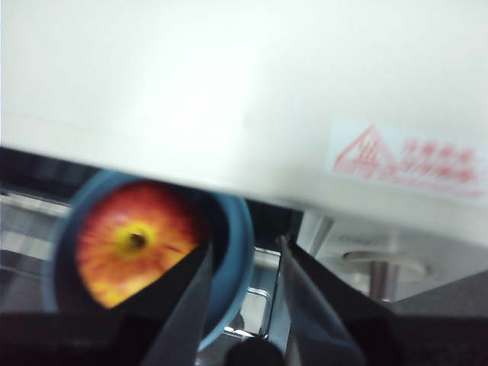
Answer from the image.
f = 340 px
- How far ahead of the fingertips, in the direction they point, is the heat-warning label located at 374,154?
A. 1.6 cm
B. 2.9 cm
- A
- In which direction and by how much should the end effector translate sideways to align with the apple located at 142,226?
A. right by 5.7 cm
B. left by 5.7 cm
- B
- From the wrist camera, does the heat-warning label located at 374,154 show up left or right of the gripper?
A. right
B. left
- A
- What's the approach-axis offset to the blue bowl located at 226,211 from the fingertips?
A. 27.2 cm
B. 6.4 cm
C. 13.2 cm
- B
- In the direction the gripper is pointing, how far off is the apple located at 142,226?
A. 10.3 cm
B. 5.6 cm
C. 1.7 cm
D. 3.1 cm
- B
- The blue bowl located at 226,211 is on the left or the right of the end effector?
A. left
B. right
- A
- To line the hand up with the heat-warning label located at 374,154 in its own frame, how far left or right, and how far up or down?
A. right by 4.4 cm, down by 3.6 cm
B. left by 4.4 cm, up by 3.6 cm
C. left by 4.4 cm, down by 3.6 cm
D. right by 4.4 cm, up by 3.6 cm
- D
